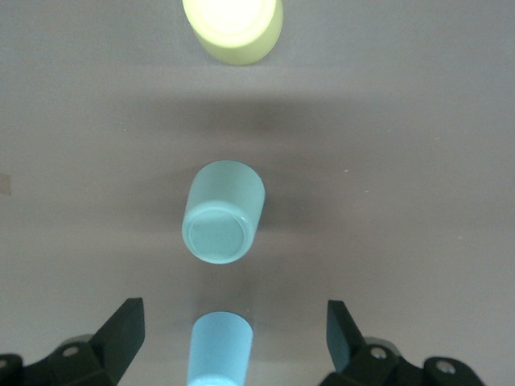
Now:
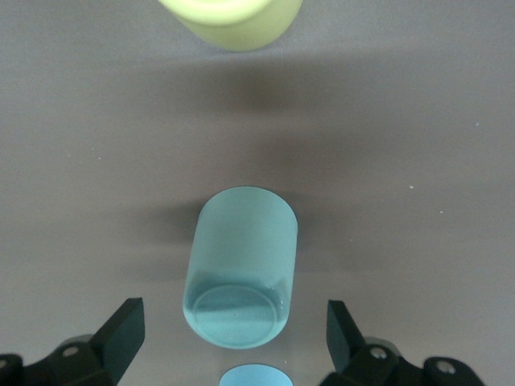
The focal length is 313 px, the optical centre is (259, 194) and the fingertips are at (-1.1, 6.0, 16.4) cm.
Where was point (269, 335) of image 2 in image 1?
[239, 252]
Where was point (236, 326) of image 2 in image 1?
[217, 241]
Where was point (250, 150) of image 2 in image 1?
[235, 134]
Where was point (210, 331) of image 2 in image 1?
[199, 246]
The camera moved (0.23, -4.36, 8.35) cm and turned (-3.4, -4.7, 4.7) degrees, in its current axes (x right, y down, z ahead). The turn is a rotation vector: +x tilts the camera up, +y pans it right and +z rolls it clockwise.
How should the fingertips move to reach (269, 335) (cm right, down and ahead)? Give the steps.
Same point in image 1: (239, 252)
Lens distortion: small
With the camera's turn undone = (239, 252) rotated by (3.4, 4.7, -4.7) degrees = (269, 233)
Disparity in y = 233 - 335 = -102 px
Pixels from centre = 233 - 194 = 39 px
Depth = (focal length · move down - pixels from centre · move ahead) / disparity = (313 · (-4.36) - 39 · 8.35) / (-102) = (-1364.68 - 325.65) / (-102) = -1690.33 / (-102) = 16.6 cm
Right of the camera = (x - centre x) · depth / focal length = (269 - 259) · 16.6 / 313 = 0.5 cm
Down from the camera = (y - centre y) · depth / focal length = (335 - 194) · 16.6 / 313 = 7.5 cm
From the fingertips = (right, down, depth) - fingertips = (0.5, 7.5, 16.6) - (-1.1, 6.0, 16.4) = (1.6, 1.5, 0.2) cm
Would the fingertips close on that exact spot? maybe
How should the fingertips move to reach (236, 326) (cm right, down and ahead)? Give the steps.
Same point in image 1: (217, 241)
Lens distortion: small
With the camera's turn undone = (217, 241) rotated by (3.4, 4.7, -4.7) degrees = (246, 224)
Disparity in y = 224 - 326 = -102 px
Pixels from centre = 224 - 194 = 30 px
Depth = (focal length · move down - pixels from centre · move ahead) / disparity = (313 · (-4.36) - 30 · 8.35) / (-102) = (-1364.68 - 250.5) / (-102) = -1615.18 / (-102) = 15.8 cm
Right of the camera = (x - centre x) · depth / focal length = (236 - 259) · 15.8 / 313 = -1.2 cm
Down from the camera = (y - centre y) · depth / focal length = (326 - 194) · 15.8 / 313 = 6.7 cm
From the fingertips = (right, down, depth) - fingertips = (-1.2, 6.7, 15.8) - (-1.1, 6.0, 16.4) = (-0.1, 0.7, -0.6) cm
Would the fingertips close on that exact spot? yes
